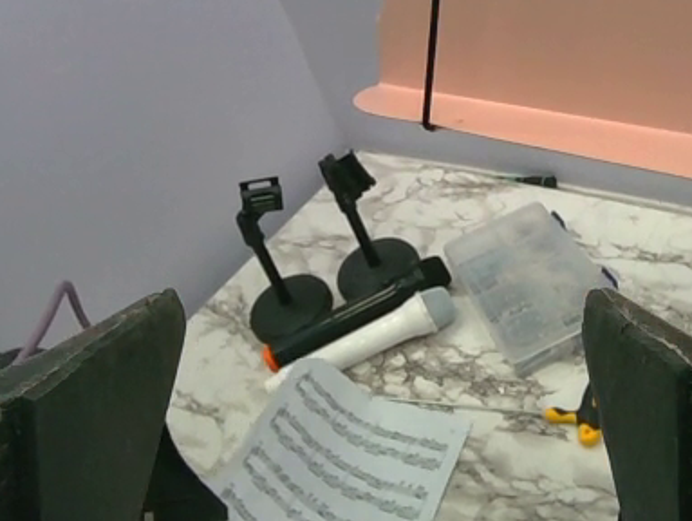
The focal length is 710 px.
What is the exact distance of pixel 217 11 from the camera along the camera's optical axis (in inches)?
38.30

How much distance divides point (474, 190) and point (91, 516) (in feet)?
2.984

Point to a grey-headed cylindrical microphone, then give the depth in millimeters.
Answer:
(374, 339), 811 millimeters

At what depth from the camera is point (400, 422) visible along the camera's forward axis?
2.479 feet

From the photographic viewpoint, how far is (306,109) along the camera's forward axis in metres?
1.127

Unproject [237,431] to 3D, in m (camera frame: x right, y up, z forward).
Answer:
(-0.121, -0.192, 0.829)

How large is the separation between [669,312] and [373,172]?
52.2cm

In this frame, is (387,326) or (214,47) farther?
(214,47)

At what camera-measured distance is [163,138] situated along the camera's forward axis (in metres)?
0.959

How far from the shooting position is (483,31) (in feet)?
0.905

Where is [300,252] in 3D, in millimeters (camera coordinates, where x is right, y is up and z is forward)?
(-63, 13, 1026)

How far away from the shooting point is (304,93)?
111.7 centimetres

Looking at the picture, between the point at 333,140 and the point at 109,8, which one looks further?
the point at 333,140

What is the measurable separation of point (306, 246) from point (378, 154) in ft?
0.703

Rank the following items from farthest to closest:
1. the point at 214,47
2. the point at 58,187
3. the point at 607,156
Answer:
the point at 214,47 > the point at 58,187 > the point at 607,156

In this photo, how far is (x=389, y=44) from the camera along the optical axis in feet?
1.042

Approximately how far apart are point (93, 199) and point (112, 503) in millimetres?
843

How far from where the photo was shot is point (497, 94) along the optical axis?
0.285 m
